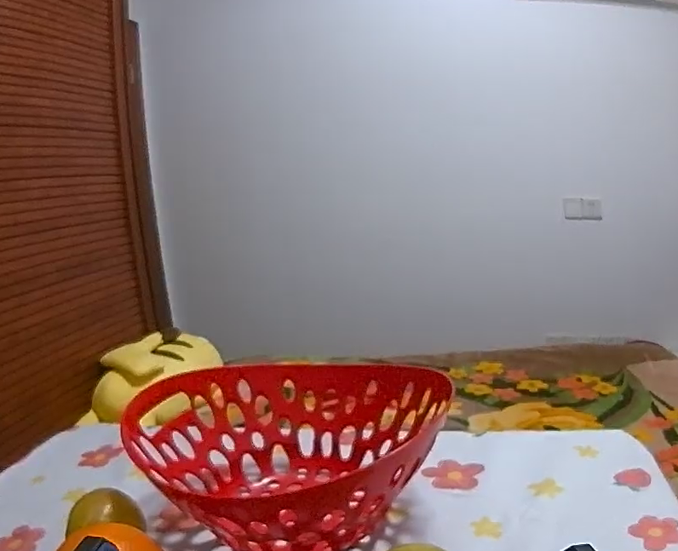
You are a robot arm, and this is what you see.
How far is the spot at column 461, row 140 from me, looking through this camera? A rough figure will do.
Looks like 2.2 metres.
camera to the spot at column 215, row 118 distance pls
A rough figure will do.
The camera is 2.4 metres from the spot at column 215, row 118.
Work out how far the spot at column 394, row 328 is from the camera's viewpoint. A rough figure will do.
Its depth is about 2.3 metres.
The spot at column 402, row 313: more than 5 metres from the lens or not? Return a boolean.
false
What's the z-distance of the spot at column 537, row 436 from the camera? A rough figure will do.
Approximately 0.5 metres.
